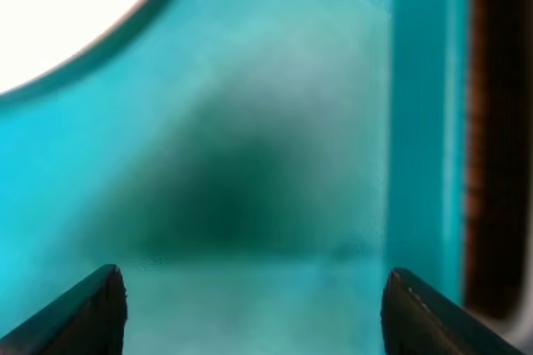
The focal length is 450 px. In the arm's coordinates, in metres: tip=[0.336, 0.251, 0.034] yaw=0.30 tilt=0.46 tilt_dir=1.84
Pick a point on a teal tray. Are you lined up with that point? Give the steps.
Teal tray: pixel (183, 163)
Where the gripper would land: (250, 248)
Gap right in the picture ≈ -0.020 m
Gap up in the picture ≈ 0.025 m
Picture right, in the arm's axes = (cos(yaw), sin(yaw)) = (cos(0.30), sin(0.30)) = (0.955, 0.296)
Picture up, in the arm's axes = (-sin(yaw), cos(yaw)) = (-0.296, 0.955)
Move = gap right · picture right + gap up · picture up = -0.020 · (0.955, 0.296) + 0.025 · (-0.296, 0.955) = (-0.026, 0.018) m
New position = tip + move = (0.336, 0.251) + (-0.026, 0.018) = (0.310, 0.269) m
Distance to move = √((-0.026)² + 0.018²) = 0.032 m
Lined up (within 0.02 m)? 0.032 ≥ 0.02, so no
